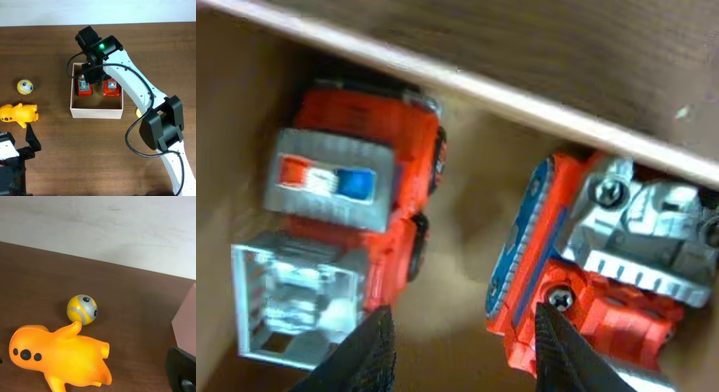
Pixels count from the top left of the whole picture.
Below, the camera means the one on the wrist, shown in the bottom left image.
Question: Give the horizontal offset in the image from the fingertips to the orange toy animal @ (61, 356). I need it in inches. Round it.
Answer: left by 1 in

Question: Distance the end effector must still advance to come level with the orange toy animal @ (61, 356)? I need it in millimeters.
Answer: 88 mm

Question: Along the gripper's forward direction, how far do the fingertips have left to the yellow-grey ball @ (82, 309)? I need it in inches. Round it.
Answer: 8 in

